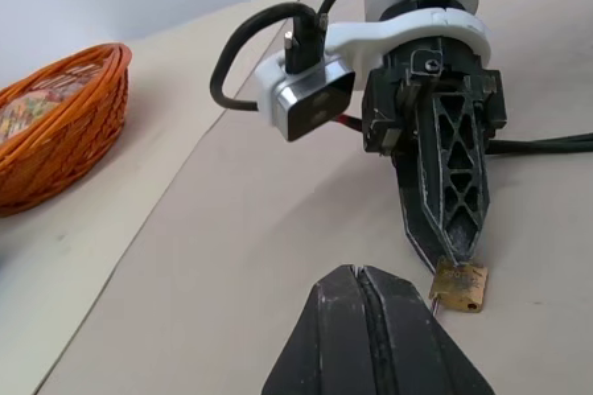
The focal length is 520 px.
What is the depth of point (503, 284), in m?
0.221
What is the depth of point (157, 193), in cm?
42.0
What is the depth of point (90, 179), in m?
0.499
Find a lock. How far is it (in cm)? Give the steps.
Position in the image: (462, 286)
Endpoints: (432, 283), (483, 292)
Apparent size = sqrt((483 - 432)**2 + (292 - 283)**2) = 52 px
Actual size ~ 2.2 cm
Distance from the camera = focal length * actual size / apparent size = 520 * 2.2 / 52 = 22.0 cm
